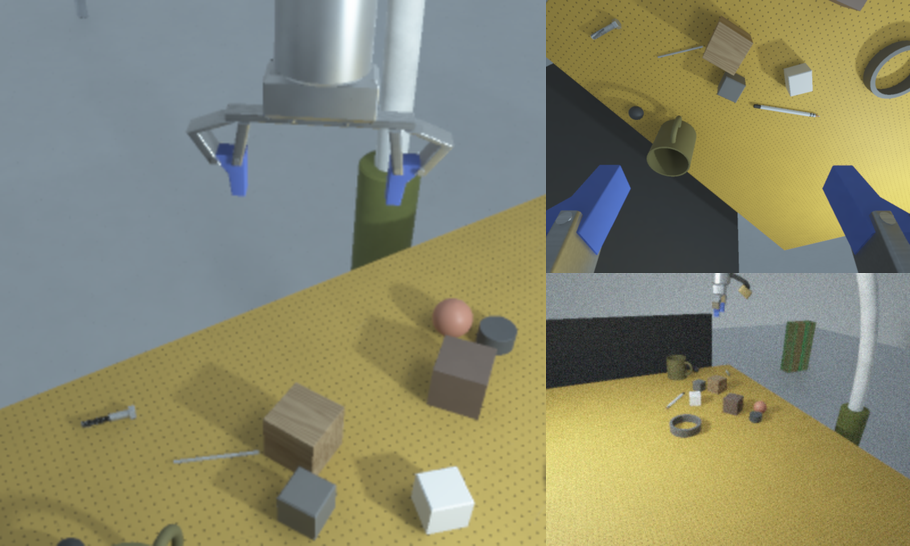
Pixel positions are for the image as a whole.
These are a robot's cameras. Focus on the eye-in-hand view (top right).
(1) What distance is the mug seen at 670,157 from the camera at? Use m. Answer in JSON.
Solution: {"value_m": 0.435}
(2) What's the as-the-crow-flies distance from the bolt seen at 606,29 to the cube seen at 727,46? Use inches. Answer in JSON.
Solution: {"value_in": 7.5}
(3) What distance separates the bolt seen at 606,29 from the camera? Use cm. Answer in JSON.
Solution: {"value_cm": 30.0}
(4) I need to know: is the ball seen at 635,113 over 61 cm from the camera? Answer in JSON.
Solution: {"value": false}
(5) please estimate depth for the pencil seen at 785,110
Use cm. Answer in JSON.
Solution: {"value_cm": 39.0}
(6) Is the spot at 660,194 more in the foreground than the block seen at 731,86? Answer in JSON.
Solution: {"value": false}
